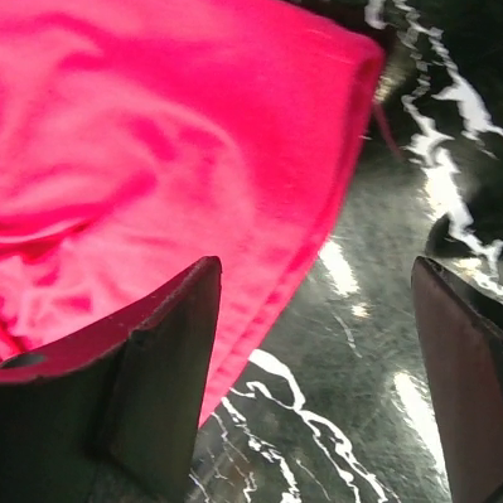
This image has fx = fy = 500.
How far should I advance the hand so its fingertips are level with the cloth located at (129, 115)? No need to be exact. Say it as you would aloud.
Six centimetres.

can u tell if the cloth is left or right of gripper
Left.

